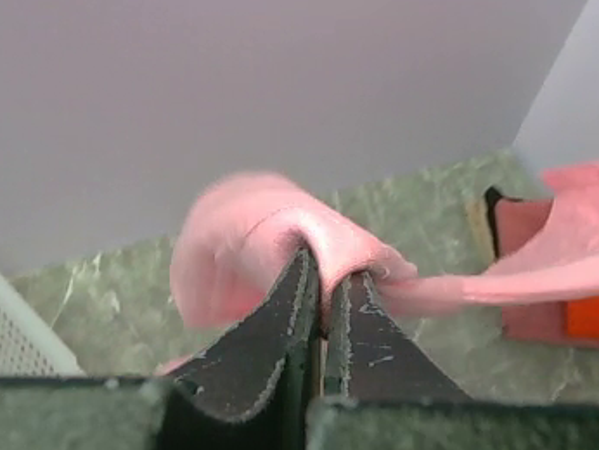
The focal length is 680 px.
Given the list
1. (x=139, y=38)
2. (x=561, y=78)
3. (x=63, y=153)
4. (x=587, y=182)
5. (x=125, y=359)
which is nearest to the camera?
(x=587, y=182)

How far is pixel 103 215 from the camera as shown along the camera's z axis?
0.80 m

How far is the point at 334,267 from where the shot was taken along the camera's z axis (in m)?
0.13

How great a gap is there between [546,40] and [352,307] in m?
0.95

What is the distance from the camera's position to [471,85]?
945 mm

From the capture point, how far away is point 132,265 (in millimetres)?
827

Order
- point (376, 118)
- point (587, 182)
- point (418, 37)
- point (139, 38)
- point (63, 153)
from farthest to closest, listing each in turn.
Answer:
point (376, 118) > point (418, 37) > point (63, 153) > point (139, 38) > point (587, 182)

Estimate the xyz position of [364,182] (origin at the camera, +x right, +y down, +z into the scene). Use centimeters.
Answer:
(9.6, -6.3, 99.2)

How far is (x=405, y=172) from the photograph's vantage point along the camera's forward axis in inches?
40.30

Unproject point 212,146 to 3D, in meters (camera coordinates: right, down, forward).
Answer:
(-0.100, -0.092, 0.793)

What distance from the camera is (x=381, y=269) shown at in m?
0.14

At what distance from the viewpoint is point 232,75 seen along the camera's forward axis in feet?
2.38

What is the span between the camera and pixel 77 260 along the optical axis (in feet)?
2.68

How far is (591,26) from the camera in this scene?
0.93m

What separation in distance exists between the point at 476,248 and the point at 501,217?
0.07m

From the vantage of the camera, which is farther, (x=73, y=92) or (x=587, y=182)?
(x=73, y=92)

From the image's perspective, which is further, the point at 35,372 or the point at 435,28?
the point at 435,28

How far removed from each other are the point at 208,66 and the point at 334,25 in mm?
148

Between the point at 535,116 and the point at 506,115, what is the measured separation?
0.186 feet

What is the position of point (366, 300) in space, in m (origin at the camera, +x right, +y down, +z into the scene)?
(0.011, 0.012, 0.113)

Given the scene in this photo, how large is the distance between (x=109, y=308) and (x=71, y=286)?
52mm

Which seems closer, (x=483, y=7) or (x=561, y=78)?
(x=483, y=7)

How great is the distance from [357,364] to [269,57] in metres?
0.68
